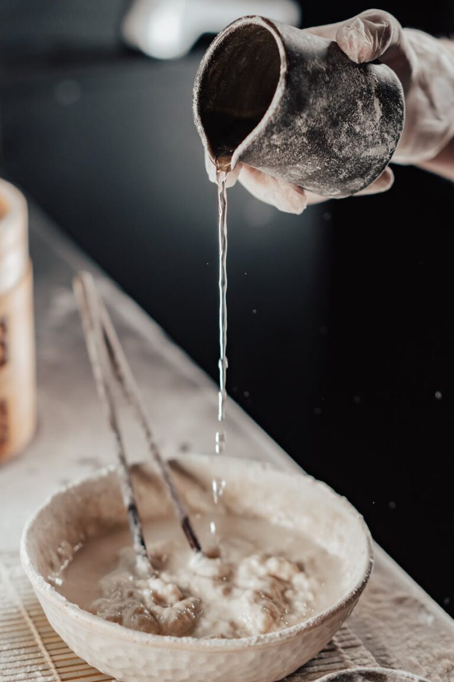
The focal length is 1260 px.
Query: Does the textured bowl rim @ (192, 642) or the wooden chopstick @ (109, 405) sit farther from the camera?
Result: wooden chopstick
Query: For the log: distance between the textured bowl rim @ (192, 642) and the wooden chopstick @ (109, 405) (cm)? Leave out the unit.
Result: 20.2
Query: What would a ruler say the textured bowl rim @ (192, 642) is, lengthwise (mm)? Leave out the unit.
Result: 152
